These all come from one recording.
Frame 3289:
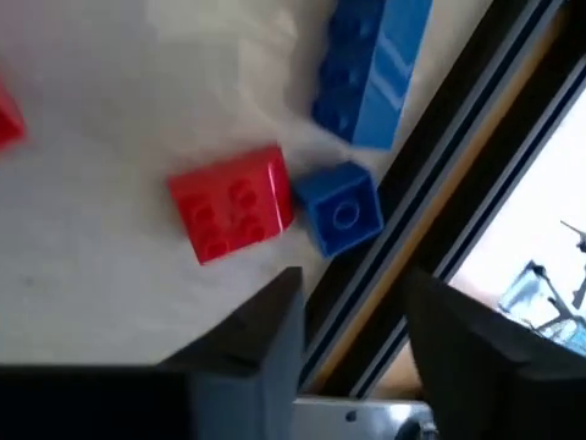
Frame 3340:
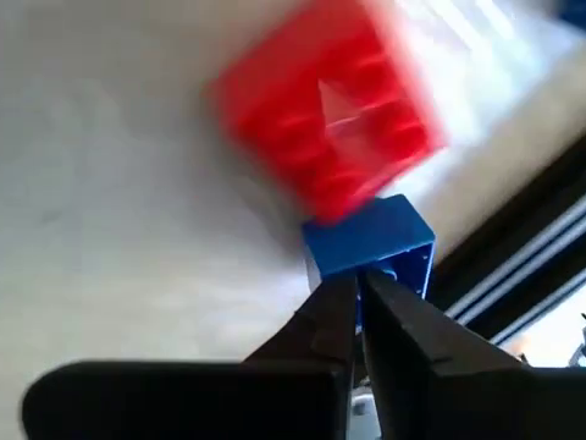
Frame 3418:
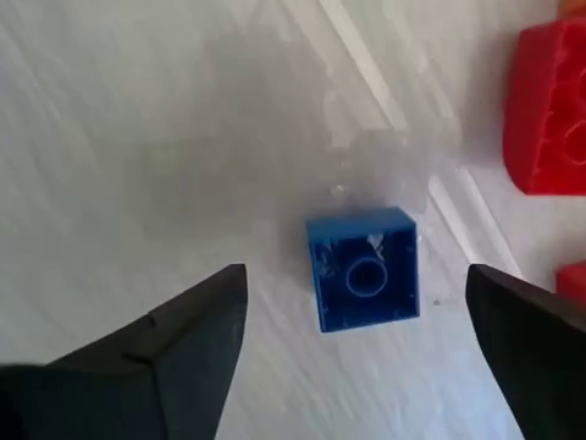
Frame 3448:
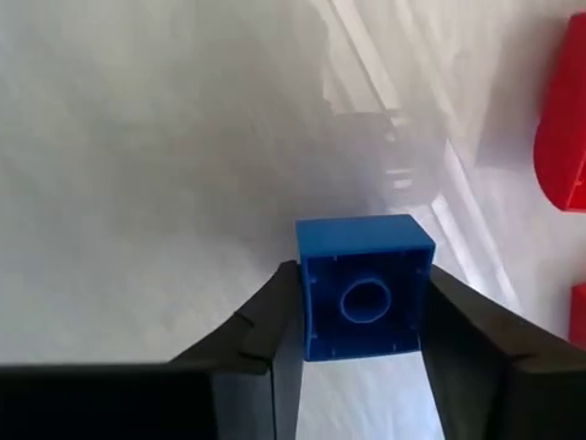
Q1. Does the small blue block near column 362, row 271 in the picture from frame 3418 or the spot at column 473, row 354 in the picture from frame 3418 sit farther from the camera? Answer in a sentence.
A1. It would be the spot at column 473, row 354 in the picture from frame 3418.

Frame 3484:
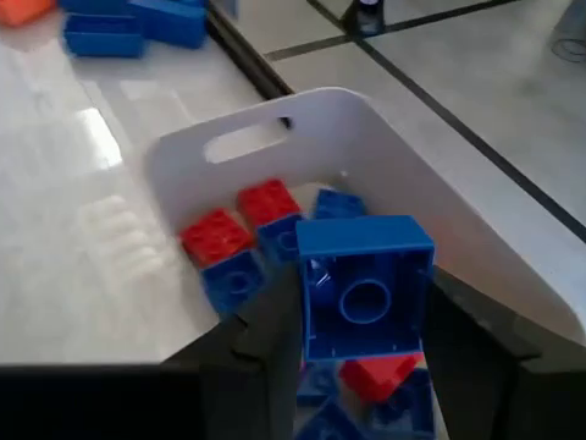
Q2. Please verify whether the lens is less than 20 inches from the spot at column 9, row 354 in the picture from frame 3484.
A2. Yes.

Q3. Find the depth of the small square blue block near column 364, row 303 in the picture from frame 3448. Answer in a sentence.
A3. I'd estimate 3.9 inches.

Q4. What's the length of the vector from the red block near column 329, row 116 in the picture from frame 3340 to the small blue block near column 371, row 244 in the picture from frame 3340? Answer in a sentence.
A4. I'd say 1.4 inches.

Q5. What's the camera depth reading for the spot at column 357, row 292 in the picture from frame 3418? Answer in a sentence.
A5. That's 4.7 inches.

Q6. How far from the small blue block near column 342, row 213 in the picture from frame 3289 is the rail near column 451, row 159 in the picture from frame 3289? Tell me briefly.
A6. approx 2.6 inches

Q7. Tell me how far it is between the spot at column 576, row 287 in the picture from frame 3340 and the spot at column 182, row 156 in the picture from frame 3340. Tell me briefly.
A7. Just about 6.8 inches.

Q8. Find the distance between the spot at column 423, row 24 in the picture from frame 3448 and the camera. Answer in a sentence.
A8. I'd say 4.0 inches.

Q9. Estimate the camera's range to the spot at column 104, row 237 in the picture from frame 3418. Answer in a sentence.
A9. It's roughly 5.3 inches from the lens.

